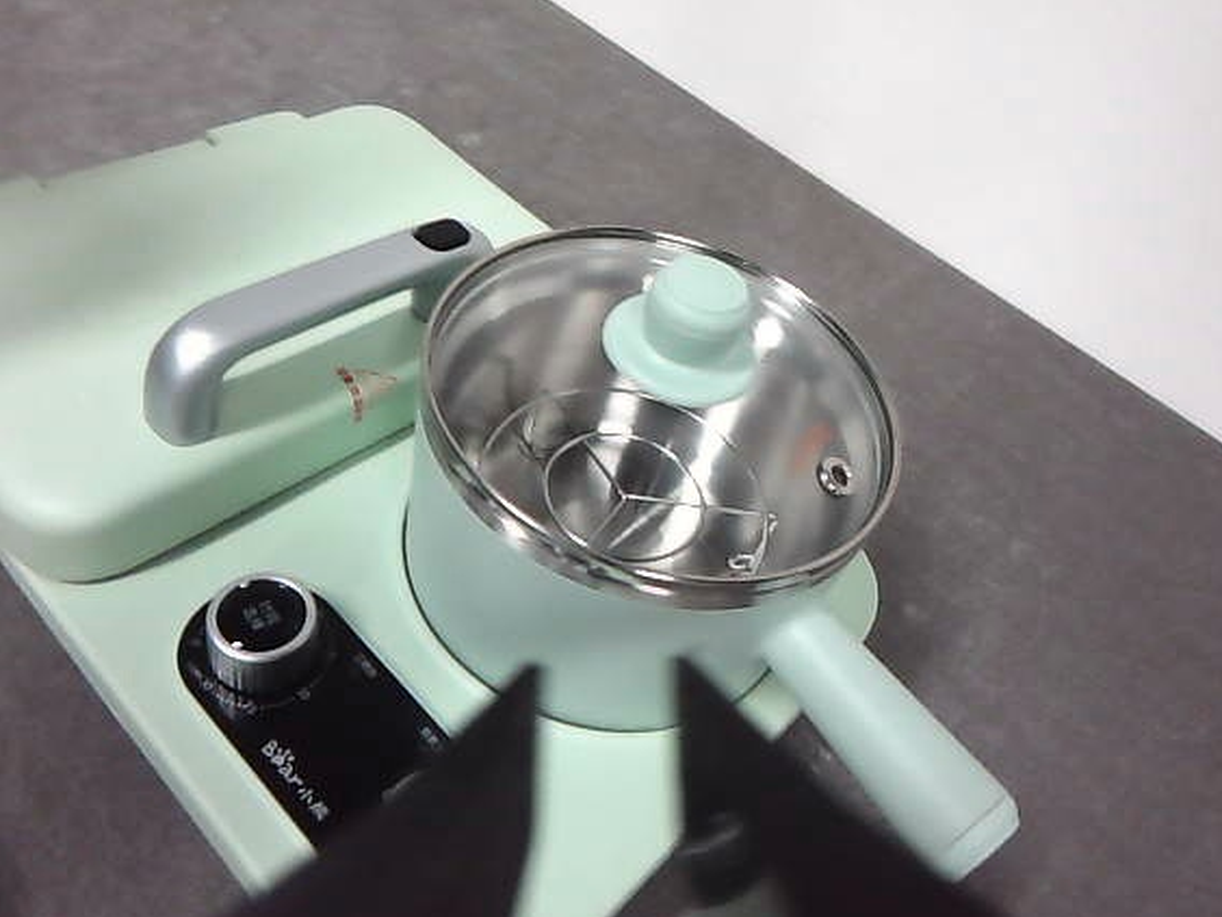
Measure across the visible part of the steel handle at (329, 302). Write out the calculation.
Physical span ~ 13.2 cm
Endpoints: (144, 405), (468, 226)
Span in pixels = sqrt((468 - 144)**2 + (405 - 226)**2) = 370 px
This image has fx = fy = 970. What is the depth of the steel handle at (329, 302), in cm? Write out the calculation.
Depth = focal length * physical span / span in pixels = 970 * 13.2 / 370 = 34.6 cm
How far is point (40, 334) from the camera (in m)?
0.34
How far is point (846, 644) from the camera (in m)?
0.29
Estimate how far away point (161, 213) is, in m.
0.40
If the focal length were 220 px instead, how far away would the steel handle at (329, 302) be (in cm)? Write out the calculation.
Depth = focal length * physical span / span in pixels = 220 * 13.2 / 370 = 7.8 cm
